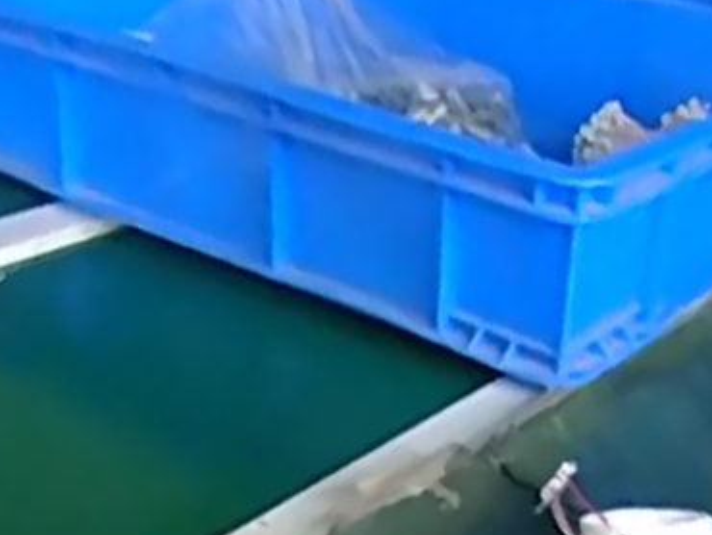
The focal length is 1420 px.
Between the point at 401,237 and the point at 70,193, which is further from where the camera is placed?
the point at 70,193

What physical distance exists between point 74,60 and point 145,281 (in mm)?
139

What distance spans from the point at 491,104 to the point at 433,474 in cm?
42.9

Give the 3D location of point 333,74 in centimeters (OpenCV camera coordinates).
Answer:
(-1.4, -12.9, 95.4)

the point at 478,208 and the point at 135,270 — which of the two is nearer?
the point at 478,208

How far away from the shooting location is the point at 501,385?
27.96 inches

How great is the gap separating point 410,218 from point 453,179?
61mm

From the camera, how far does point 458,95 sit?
0.998 metres

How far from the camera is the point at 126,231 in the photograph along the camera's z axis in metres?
0.878

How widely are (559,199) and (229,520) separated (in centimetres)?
41.2

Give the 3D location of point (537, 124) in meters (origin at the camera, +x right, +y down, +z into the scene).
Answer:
(0.159, -0.126, 1.234)

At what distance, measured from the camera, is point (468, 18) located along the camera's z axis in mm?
1198

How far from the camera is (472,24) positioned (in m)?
1.202

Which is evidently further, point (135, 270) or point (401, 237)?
point (135, 270)

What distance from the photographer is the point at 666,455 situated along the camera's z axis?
664 mm

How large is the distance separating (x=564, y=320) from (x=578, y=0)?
1.702 feet

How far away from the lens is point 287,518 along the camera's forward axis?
2.017ft

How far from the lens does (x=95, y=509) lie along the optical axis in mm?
1062

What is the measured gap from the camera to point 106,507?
1.051 meters

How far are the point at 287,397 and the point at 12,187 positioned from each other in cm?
26.7

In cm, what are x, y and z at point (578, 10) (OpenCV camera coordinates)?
(18.3, -21.2, 115.4)
